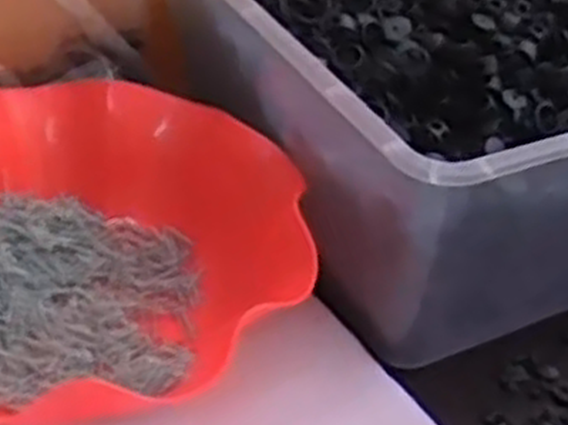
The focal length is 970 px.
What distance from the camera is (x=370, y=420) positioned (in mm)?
433

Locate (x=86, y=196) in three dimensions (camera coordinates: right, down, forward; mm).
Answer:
(-105, -8, 523)

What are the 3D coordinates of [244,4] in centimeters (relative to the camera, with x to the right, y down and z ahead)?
(-1.8, -9.6, 46.0)

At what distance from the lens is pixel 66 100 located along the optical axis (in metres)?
0.523

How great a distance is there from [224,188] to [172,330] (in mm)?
79

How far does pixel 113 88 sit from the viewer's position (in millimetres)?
525

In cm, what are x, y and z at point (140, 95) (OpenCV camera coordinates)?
(-7.6, -6.1, 52.4)

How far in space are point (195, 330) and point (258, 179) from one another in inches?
3.21

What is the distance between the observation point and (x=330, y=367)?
1.495 ft

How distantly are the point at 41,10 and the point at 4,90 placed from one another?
0.150 ft

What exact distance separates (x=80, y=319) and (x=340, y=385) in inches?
5.04

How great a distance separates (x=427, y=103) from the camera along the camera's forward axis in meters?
0.519

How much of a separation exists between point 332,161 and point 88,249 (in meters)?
0.140

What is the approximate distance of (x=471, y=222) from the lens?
0.404 metres

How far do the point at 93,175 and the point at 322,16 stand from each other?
0.155m

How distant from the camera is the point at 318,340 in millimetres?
469

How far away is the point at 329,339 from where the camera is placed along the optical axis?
0.471m

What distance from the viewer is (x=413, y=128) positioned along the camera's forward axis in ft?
1.650
